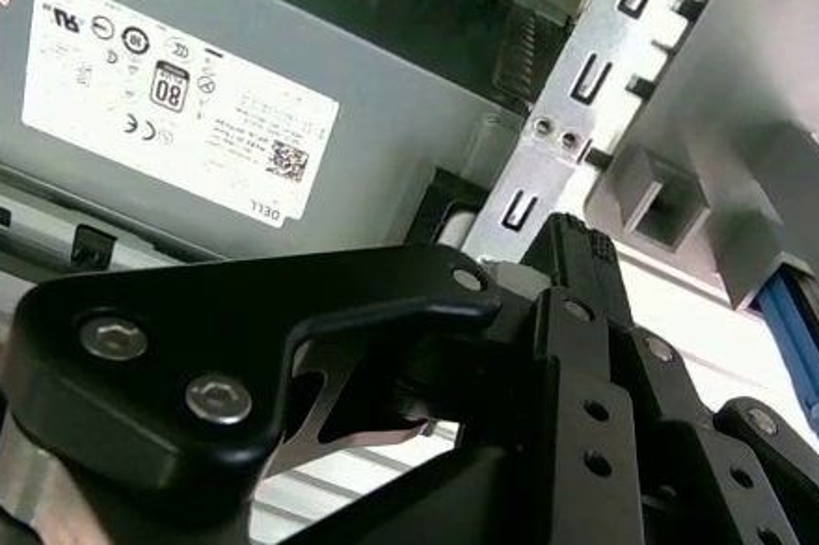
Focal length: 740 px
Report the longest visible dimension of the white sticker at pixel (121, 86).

7.7cm.

